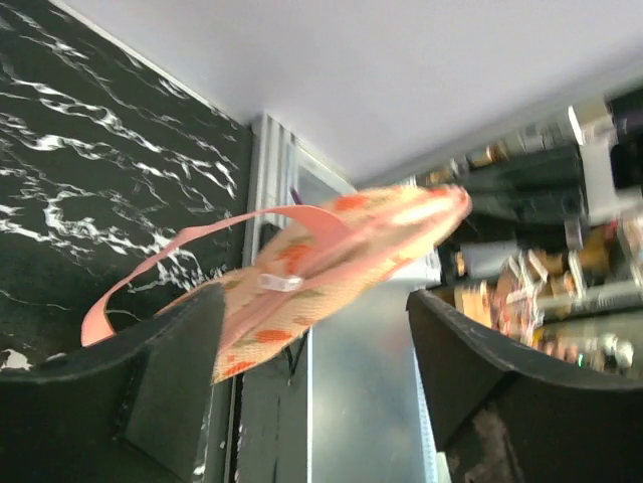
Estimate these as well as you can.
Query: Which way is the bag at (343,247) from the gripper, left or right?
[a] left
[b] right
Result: [b] right
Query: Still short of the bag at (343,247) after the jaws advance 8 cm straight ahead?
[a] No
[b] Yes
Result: [a] No
